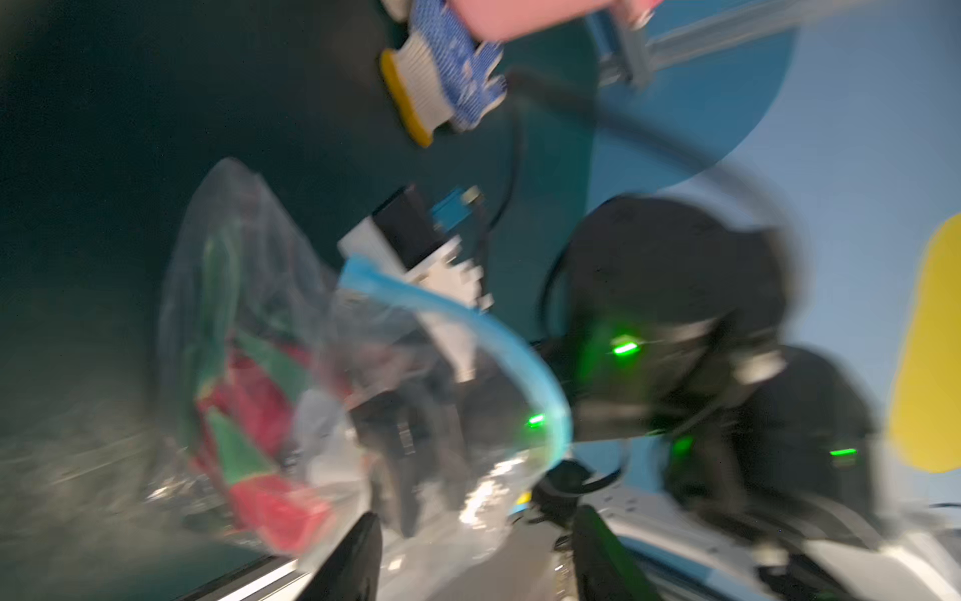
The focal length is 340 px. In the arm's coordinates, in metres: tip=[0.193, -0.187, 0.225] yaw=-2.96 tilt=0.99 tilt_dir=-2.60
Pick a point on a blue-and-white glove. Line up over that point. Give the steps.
Blue-and-white glove: at (442, 86)
Where the gripper would land: (203, 369)
Gap right in the picture: about 0.207 m
Gap up in the picture: about 0.220 m
Picture right, in the arm's axes = (cos(yaw), sin(yaw)) = (cos(-2.96), sin(-2.96)) = (-0.984, -0.181)
Picture up, in the arm's axes = (-sin(yaw), cos(yaw)) = (0.181, -0.984)
Move = gap right * picture right + gap up * picture up = 0.207 * (-0.984, -0.181) + 0.220 * (0.181, -0.984) = (-0.164, -0.254) m
Goal = tip + move = (0.193, -0.187) + (-0.164, -0.254) = (0.029, -0.441) m
Length of the move = sqrt((-0.164)^2 + (-0.254)^2) = 0.302 m
Lined up before moving (within 0.02 m)? 0.302 >= 0.02, so no
